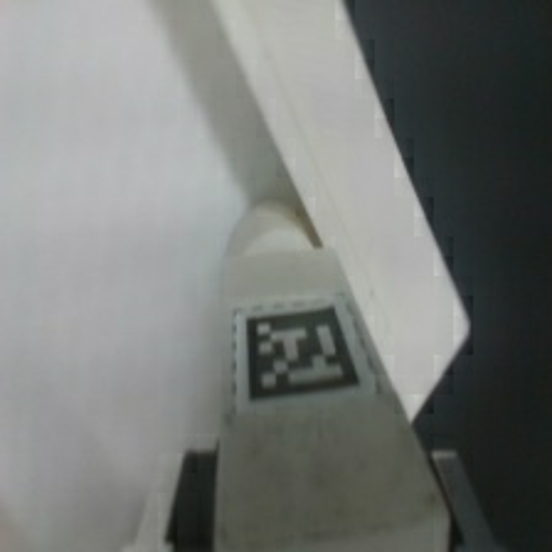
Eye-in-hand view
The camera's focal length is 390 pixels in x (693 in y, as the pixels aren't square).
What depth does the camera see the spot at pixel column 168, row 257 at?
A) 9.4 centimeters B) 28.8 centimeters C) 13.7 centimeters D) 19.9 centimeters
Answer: C) 13.7 centimeters
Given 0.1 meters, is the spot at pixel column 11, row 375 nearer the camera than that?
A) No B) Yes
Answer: A) No
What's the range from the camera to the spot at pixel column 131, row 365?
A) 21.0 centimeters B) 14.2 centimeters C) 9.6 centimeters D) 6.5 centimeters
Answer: B) 14.2 centimeters
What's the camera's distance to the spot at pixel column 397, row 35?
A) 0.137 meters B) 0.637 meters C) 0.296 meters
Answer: A) 0.137 meters
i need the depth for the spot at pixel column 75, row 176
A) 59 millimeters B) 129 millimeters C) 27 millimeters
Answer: B) 129 millimeters
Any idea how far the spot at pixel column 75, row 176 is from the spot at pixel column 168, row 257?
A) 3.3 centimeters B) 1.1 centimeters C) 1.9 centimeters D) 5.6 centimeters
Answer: A) 3.3 centimeters
